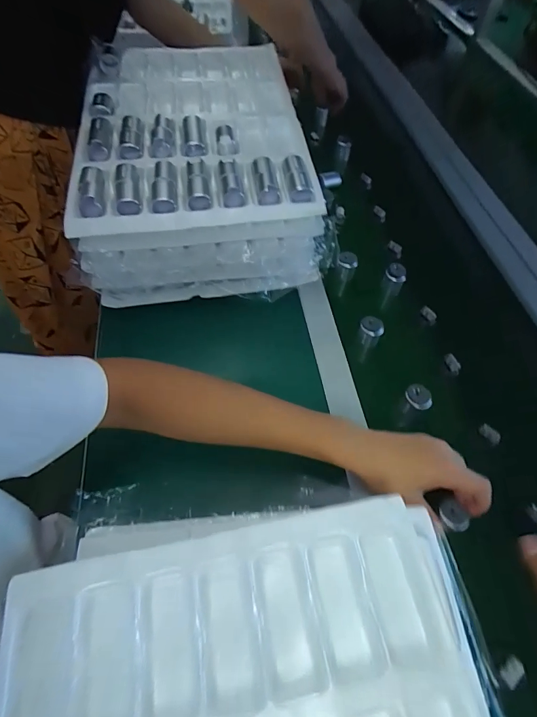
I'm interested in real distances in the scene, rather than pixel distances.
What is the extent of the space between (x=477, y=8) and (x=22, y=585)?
1.829 meters

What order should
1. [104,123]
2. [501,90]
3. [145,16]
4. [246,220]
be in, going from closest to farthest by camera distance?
1. [246,220]
2. [104,123]
3. [145,16]
4. [501,90]

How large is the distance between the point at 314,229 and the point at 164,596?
1.427ft

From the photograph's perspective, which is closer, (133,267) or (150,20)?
(133,267)

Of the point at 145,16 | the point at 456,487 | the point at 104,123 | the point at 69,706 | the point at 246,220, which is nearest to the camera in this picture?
the point at 69,706

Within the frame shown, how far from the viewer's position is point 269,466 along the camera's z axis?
18.38 inches

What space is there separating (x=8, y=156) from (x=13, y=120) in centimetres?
4.9

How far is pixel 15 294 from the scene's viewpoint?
71.7 centimetres

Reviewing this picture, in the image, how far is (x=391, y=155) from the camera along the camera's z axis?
0.895 meters

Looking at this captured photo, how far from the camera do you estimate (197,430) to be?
395 millimetres

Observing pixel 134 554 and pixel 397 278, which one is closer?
pixel 134 554

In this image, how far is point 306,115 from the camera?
91.8 centimetres

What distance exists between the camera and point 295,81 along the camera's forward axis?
37.10 inches

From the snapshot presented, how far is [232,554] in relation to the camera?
0.318 m

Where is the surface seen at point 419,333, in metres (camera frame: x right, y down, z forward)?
(0.312, -0.052, 0.806)

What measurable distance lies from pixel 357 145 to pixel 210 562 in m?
0.938

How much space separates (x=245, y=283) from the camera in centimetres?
57.3

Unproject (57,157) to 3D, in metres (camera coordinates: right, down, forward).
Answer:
(-0.329, -0.313, 0.609)

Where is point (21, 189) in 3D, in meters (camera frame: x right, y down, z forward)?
(-0.377, -0.258, 0.595)

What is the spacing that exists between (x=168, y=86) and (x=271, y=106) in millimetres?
196

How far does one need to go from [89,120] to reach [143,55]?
22.7cm

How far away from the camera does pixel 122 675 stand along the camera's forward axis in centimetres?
27.4
